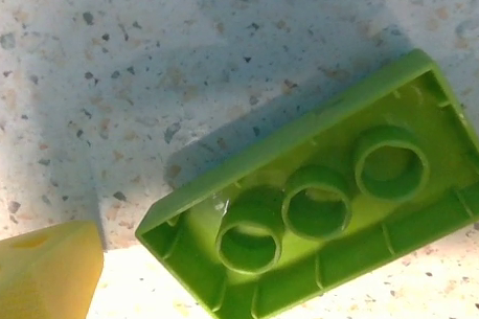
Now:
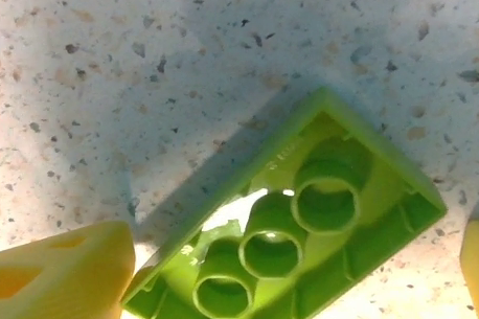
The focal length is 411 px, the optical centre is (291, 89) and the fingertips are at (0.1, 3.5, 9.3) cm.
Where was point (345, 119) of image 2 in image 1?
[446, 85]
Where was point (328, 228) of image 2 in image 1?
[384, 196]
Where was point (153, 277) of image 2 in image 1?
[180, 211]
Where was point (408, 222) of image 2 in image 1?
[467, 206]
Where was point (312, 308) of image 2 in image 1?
[339, 276]
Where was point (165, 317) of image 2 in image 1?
[177, 259]
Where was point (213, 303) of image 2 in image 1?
[233, 253]
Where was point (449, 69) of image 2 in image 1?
out of view
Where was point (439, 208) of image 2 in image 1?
out of view
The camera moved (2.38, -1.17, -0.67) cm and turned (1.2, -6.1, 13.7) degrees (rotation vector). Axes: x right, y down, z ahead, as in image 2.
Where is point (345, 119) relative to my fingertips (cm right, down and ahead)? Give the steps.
Match in image 1: (446, 85)
Lens distortion: small
With the camera's turn undone = (446, 85) rotated by (-1.2, 6.1, -13.7) degrees = (493, 50)
Parallax in x = 493 - 345 = 148 px
Pixels from centre = 493 - 291 = 202 px
Depth = (focal length * move right - pixels from centre * move ahead) / parallax = (411 * 2.38 - 202 * (-0.67)) / 148 = (978.18 - (-135.34)) / 148 = 1113.52 / 148 = 7.5 cm
Right of the camera = (x - centre x) * depth / focal length = (345 - 291) * 7.5 / 411 = 1.0 cm
Down from the camera = (y - centre y) * depth / focal length = (119 - 89) * 7.5 / 411 = 0.5 cm
Offset = (right, down, depth) - fingertips = (1.0, 0.5, 7.5) - (0.1, 3.5, 9.3) = (0.9, -3.0, -1.8) cm
Would closing now pinch that exact spot? no
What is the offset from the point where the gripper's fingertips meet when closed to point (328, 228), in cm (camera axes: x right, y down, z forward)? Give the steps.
Match in image 1: (384, 196)
Lens distortion: small
With the camera's turn undone = (384, 196) rotated by (-1.2, 6.1, -13.7) degrees = (457, 178)
Parallax in x = 457 - 328 = 129 px
Pixels from centre = 457 - 291 = 166 px
Depth = (focal length * move right - pixels from centre * move ahead) / parallax = (411 * 2.38 - 166 * (-0.67)) / 129 = (978.18 - (-111.22)) / 129 = 1089.4 / 129 = 8.4 cm
Right of the camera = (x - centre x) * depth / focal length = (328 - 291) * 8.4 / 411 = 0.8 cm
Down from the camera = (y - centre y) * depth / focal length = (228 - 89) * 8.4 / 411 = 2.8 cm
Offset = (right, down, depth) - fingertips = (0.8, 2.8, 8.4) - (0.1, 3.5, 9.3) = (0.7, -0.7, -0.9) cm
Would closing now pinch that exact spot? yes
